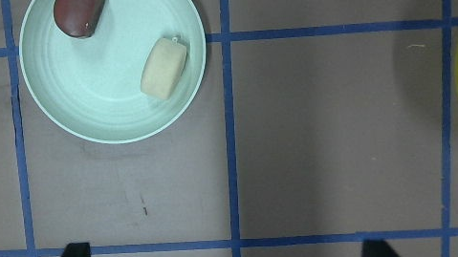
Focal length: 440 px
Input: If this image were mirrored left-to-right, would the brown bun seen at x=79, y=8 then be to the left or right of the cream bun seen at x=164, y=67?
Output: right
Input: If the arm is centered on the brown bun seen at x=79, y=8 and needs to be centered on the cream bun seen at x=164, y=67, does it move right or left in the camera view?
Output: right
